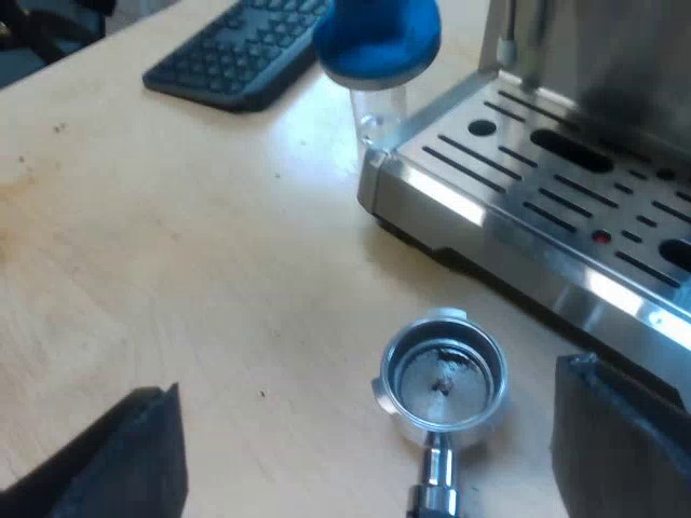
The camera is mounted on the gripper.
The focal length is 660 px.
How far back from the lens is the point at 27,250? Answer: 48.2 cm
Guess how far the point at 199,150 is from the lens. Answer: 54.3 cm
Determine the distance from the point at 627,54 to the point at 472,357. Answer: 21.4 cm
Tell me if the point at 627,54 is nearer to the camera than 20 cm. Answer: no
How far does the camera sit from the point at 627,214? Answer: 37.9 cm
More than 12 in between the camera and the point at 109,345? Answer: yes
